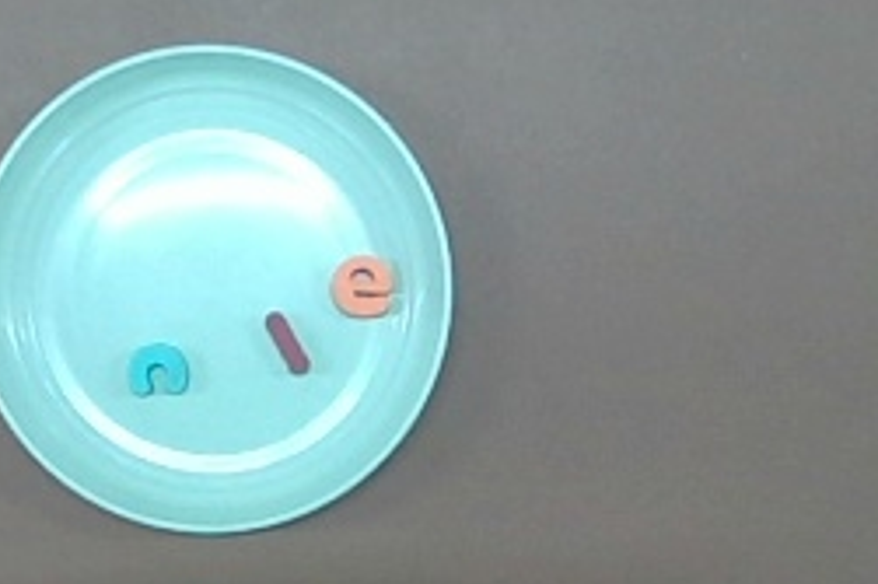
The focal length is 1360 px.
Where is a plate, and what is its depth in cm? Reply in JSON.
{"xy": [176, 358], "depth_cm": 57.4}
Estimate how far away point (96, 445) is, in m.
0.575
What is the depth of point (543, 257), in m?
0.575
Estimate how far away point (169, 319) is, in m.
0.572
